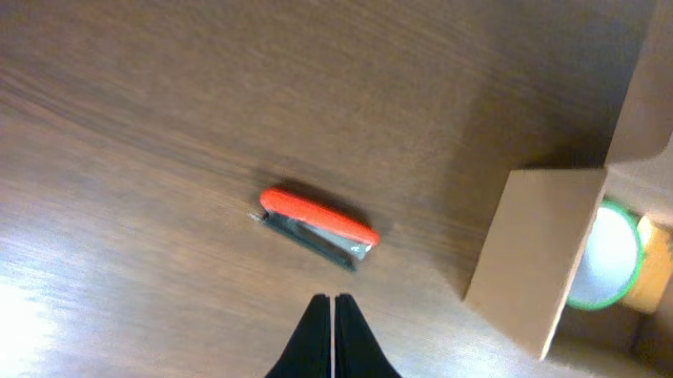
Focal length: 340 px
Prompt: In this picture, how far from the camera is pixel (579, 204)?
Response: The distance between the lens and pixel (579, 204) is 23 centimetres.

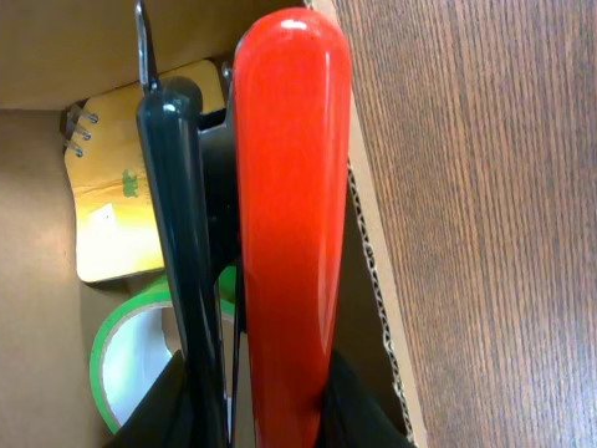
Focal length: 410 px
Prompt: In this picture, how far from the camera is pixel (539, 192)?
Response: The distance between the lens and pixel (539, 192) is 16 centimetres.

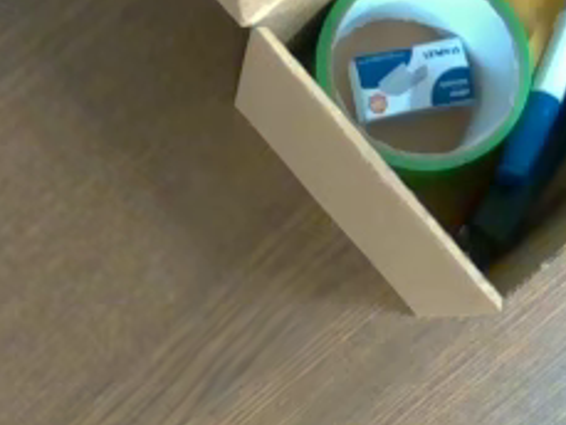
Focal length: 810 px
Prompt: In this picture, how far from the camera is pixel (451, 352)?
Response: The distance between the lens and pixel (451, 352) is 39 centimetres.

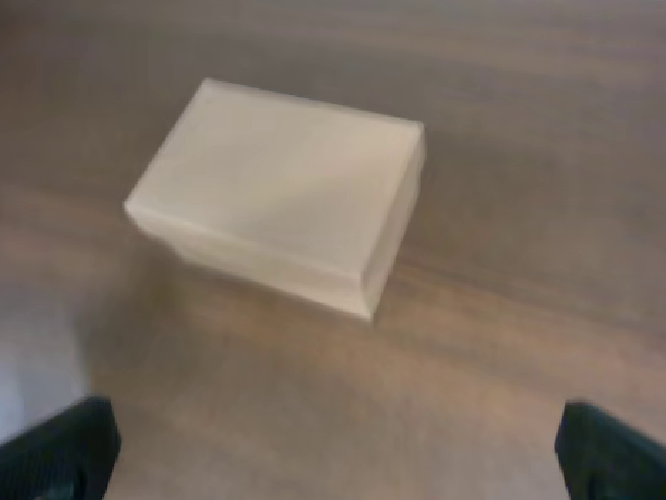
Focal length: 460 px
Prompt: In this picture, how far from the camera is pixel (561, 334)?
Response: The distance between the lens and pixel (561, 334) is 37 centimetres.

